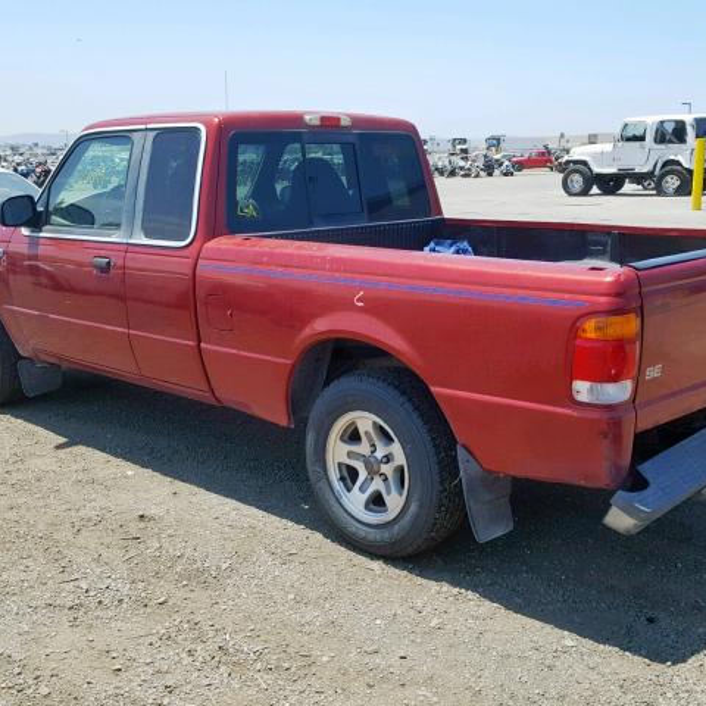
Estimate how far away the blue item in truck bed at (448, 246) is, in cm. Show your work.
Endpoints: (422, 248), (474, 251)
Actual size ≈ 29.7 cm
Size in the image = √((474 − 422)² + (251 − 248)²) = 52 px
Focal length ≈ 940 px
Depth = focal length × actual size / size in the image = 940 × 29.7 / 52 = 536.9 cm
